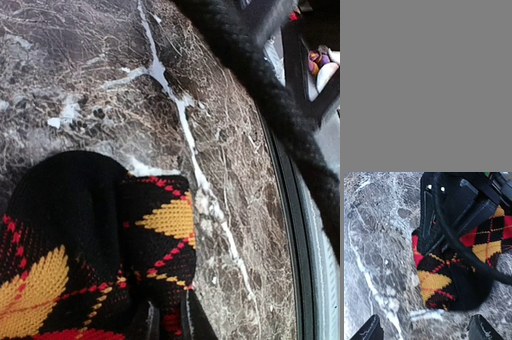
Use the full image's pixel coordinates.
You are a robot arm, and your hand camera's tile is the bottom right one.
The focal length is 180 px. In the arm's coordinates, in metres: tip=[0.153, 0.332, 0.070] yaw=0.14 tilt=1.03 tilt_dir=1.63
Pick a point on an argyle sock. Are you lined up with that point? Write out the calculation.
Argyle sock: at (444, 283)
Where the gripper would land if lowered straight down: (418, 329)
Error right in the picture ~ 0.021 m
Error up in the picture ~ 0.039 m
Picture right, in the arm's axes = (cos(yaw), sin(yaw)) = (cos(0.14), sin(0.14)) = (0.990, 0.140)
Picture up, in the arm's axes = (-sin(yaw), cos(yaw)) = (-0.140, 0.990)
Move = error right * picture right + error up * picture up = 0.021 * (0.990, 0.140) + 0.039 * (-0.140, 0.990) = (0.015, 0.042) m
Target = tip + move = (0.153, 0.332) + (0.015, 0.042) = (0.168, 0.374) m
Length of the move = sqrt(0.015**2 + 0.042**2) = 0.045 m
Lined up (within 0.02 m)? 0.045 >= 0.02, so no
